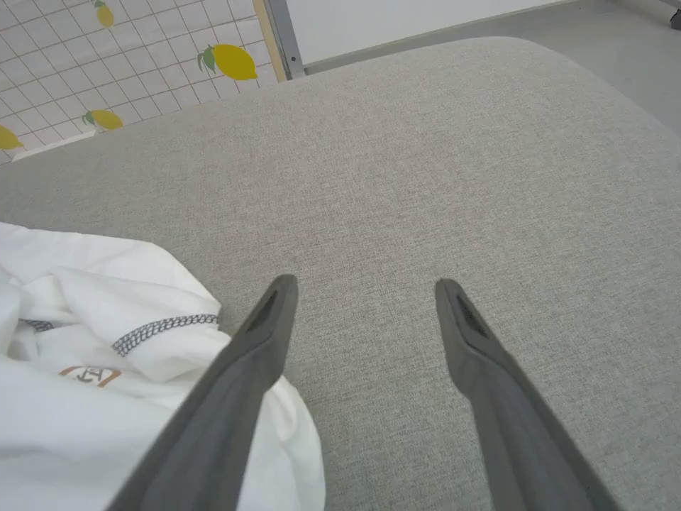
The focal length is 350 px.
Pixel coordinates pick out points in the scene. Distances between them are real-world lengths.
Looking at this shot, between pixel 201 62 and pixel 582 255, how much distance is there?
843 mm

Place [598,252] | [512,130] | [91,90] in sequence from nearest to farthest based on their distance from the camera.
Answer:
[598,252], [512,130], [91,90]

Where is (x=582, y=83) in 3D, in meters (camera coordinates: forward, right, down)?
(0.304, 0.220, -0.156)

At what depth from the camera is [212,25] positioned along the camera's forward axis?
28.55 inches

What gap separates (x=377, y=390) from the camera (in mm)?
177

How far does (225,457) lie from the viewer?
0.06 meters

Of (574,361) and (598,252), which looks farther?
(598,252)

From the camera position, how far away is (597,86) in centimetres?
29.9

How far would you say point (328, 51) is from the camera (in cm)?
98.0

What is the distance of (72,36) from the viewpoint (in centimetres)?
68.8

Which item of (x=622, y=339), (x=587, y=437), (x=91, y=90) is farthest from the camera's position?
(x=91, y=90)

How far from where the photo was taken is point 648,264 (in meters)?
0.19

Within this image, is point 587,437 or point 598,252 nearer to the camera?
point 587,437

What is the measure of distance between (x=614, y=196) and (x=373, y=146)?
0.17 m

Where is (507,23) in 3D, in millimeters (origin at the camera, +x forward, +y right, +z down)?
(1137, 564, -783)

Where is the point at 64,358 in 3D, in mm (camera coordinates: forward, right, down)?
(175, -136, 51)

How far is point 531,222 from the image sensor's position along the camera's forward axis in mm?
222

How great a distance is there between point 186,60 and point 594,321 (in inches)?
34.67

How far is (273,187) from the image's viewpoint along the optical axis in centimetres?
26.7

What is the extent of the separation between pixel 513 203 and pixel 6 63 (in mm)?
982

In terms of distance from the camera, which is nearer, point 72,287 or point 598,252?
point 72,287

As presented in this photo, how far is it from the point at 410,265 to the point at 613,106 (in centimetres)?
23.8

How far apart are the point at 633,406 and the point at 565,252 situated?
0.09 metres
